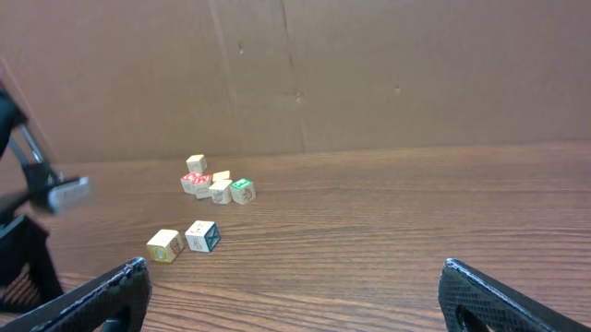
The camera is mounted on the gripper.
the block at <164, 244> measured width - 2.0 inches.
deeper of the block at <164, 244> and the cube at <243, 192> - The cube.
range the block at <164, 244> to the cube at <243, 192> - 5.8 inches.
